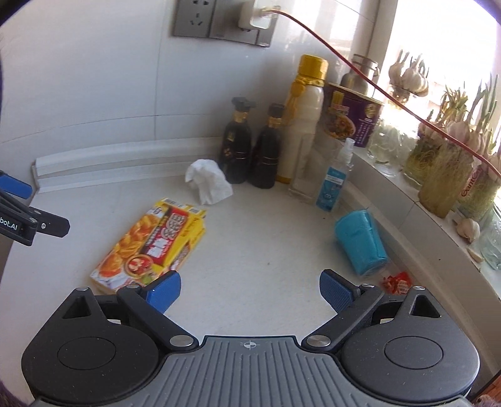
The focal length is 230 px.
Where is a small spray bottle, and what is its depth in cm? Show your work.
Location: (234, 161)
Opposite edges: (223, 138), (251, 142)
Size in pixels = sqrt((251 - 223)^2 + (142 - 138)^2) = 28 px
Real size ≈ 5.0 cm
Distance from the camera = focal length * real size / size in pixels = 230 * 5.0 / 28 = 41.1 cm
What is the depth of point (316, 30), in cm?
33.7
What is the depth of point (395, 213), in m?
0.314
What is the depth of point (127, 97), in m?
0.313
